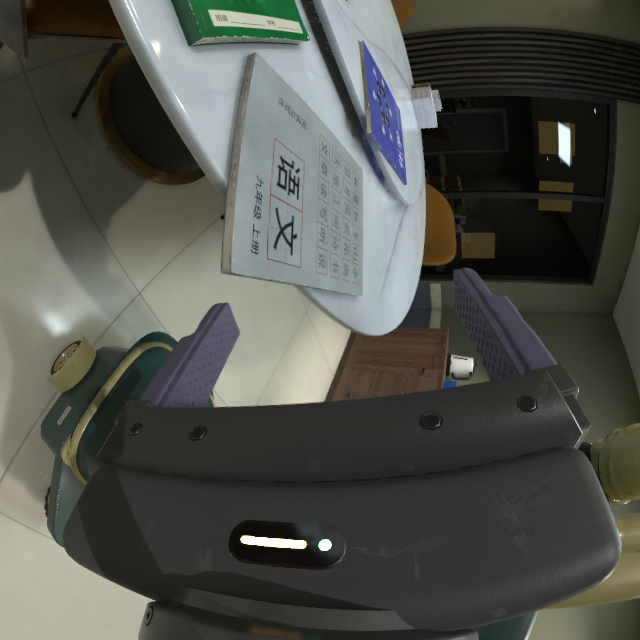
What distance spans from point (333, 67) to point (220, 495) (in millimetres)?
483

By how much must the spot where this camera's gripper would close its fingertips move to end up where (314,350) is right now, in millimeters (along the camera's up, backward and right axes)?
(-204, -1874, -45)

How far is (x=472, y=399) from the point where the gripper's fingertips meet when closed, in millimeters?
100

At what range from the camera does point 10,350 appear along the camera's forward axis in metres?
0.509

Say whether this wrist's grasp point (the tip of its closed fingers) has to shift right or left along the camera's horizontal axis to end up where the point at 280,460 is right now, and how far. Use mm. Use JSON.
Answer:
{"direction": "left", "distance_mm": 17}

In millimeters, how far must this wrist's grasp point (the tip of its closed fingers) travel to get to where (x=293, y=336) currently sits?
1639

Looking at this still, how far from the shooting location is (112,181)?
749 mm

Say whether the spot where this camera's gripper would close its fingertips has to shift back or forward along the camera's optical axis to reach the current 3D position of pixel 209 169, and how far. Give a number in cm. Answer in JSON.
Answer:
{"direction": "forward", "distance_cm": 3.0}

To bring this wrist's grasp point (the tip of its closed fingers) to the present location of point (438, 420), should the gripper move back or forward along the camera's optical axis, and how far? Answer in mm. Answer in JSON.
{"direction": "back", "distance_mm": 97}

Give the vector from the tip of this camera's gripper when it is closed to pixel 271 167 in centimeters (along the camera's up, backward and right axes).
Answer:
(10.9, -6.9, -4.7)

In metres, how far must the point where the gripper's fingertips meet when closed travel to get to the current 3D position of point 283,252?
0.109

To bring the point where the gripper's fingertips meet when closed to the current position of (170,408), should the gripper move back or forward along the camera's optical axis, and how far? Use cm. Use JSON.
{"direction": "back", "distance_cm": 7.8}

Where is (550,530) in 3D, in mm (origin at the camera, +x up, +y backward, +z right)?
(-31, -31, 34)

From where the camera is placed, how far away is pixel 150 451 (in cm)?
6.2

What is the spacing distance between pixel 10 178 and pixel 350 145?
32.36 inches

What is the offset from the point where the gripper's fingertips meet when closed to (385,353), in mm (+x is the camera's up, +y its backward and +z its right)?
(-258, -2160, 478)

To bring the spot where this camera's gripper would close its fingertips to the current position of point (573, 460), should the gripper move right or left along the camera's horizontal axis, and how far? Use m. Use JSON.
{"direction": "right", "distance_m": 0.034}

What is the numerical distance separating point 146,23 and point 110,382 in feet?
2.082

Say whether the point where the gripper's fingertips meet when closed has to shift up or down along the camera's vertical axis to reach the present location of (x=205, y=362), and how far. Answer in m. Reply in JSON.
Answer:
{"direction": "down", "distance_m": 0.026}

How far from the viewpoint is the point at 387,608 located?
0.029 metres
